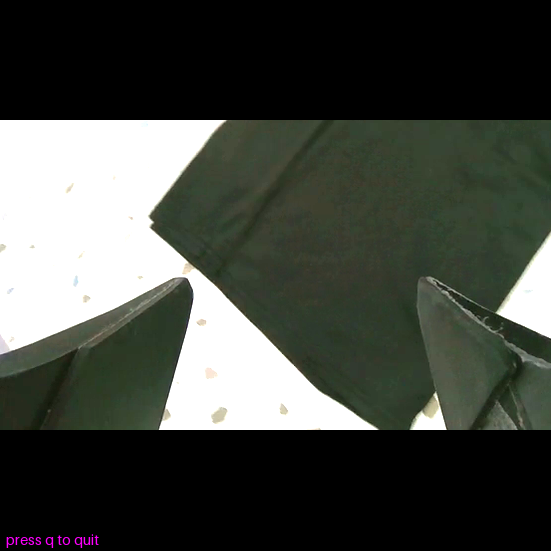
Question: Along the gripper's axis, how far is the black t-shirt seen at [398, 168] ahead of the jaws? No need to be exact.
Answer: 21 cm

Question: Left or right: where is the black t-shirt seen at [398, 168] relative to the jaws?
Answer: right

